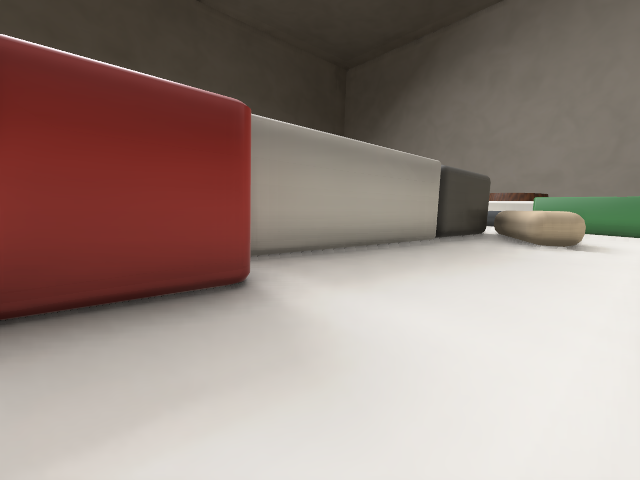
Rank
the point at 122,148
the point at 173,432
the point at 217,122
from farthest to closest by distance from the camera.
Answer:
the point at 217,122 → the point at 122,148 → the point at 173,432

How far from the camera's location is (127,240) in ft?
0.419

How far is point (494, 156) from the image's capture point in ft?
15.263

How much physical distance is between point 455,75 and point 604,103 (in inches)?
84.21

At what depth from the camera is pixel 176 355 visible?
8.9 cm

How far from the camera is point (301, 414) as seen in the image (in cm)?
6.5

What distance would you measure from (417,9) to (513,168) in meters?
2.948

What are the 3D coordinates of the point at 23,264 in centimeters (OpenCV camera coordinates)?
(-10.8, 0.9, 10.8)

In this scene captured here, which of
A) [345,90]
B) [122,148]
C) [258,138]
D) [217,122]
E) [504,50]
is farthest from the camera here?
[345,90]

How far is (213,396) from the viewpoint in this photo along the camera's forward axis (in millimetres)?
70

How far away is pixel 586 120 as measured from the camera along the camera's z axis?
382.4cm

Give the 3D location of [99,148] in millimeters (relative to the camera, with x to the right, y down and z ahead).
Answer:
(-88, -37, 118)

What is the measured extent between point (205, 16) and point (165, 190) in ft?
20.183

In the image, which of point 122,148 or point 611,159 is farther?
point 611,159

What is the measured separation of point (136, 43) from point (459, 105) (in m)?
5.080

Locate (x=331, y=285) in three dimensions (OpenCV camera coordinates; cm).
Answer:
(0.7, 2.7, 17.3)

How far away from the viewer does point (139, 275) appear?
13.2 centimetres

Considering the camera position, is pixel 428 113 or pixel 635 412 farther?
pixel 428 113

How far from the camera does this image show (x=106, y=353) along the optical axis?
88 millimetres

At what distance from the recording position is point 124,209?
4.95 inches

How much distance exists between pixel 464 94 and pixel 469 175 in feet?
17.848

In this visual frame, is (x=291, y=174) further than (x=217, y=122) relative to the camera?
Yes

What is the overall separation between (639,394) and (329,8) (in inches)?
237.04
